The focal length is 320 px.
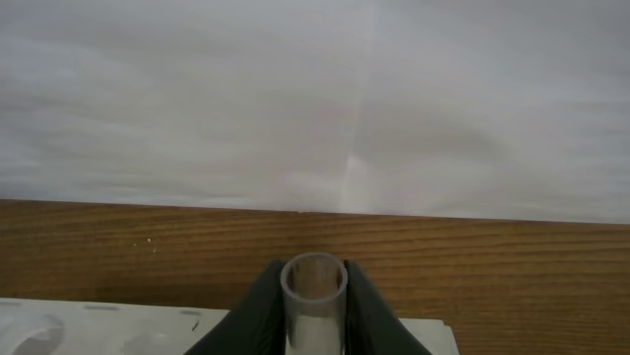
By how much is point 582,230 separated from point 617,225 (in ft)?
0.12

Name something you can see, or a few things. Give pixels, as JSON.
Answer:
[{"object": "rack", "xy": [89, 330]}, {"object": "clear test tube", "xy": [314, 316]}]

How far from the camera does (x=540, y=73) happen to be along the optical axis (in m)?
0.20

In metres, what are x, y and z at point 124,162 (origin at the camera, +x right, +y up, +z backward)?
(-0.150, 0.015, -0.254)

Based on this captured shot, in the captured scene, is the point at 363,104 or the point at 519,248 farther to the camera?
the point at 519,248

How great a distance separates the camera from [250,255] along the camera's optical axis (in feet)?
0.80

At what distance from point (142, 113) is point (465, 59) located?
0.22 meters

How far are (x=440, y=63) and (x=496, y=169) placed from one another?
0.347 ft

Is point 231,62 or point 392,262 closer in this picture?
point 231,62

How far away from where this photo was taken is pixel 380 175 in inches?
10.26

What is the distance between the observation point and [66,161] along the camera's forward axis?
25.4 cm

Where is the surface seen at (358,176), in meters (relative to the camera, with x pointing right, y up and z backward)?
(0.037, 0.004, -0.261)

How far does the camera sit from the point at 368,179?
264mm

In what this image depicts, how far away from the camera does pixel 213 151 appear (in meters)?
0.25

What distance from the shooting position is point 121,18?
18.7 cm

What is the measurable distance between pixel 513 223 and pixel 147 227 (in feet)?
1.03

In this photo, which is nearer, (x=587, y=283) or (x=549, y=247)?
(x=587, y=283)

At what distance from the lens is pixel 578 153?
244 millimetres
